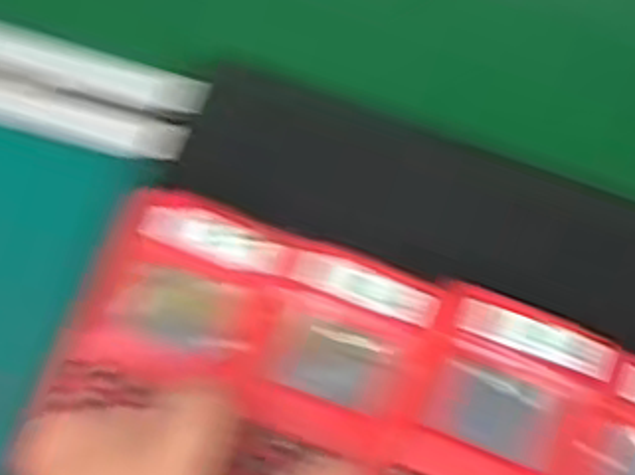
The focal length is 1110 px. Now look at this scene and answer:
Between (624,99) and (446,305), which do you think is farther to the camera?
(624,99)

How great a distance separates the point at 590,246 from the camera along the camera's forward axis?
48.0 centimetres

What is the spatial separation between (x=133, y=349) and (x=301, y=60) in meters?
0.488

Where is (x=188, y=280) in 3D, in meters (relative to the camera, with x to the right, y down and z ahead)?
(-0.048, 0.016, 0.415)

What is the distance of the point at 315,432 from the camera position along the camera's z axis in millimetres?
399

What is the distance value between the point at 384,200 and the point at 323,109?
1.90 inches

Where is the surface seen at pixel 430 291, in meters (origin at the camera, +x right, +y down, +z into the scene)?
(0.042, 0.021, 0.421)

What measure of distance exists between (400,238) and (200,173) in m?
0.093

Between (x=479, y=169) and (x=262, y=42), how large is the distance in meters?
0.391

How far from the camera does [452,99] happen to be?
859 millimetres

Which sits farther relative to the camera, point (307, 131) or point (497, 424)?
point (307, 131)

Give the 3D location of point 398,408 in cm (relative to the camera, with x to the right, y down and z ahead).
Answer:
(2.9, 6.2, 40.3)

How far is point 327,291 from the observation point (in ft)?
1.373

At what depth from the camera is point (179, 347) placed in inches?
15.90

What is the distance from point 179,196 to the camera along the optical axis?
437 mm

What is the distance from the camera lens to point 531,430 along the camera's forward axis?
0.403m

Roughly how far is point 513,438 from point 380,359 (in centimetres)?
5.5

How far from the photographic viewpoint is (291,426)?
399mm

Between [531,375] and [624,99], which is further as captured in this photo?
[624,99]

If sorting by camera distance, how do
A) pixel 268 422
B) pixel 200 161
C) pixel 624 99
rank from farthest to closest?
pixel 624 99, pixel 200 161, pixel 268 422

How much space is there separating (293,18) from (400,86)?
9.7 centimetres

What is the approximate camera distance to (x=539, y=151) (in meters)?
0.856

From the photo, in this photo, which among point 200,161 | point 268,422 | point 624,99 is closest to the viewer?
point 268,422
